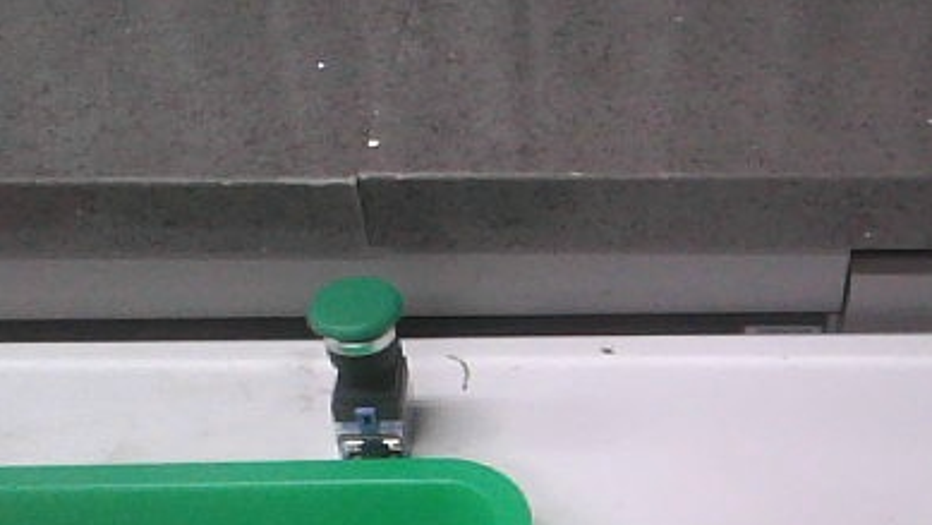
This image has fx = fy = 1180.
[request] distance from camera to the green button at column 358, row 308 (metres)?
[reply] 0.479 metres
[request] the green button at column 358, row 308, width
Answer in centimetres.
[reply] 3.6 centimetres
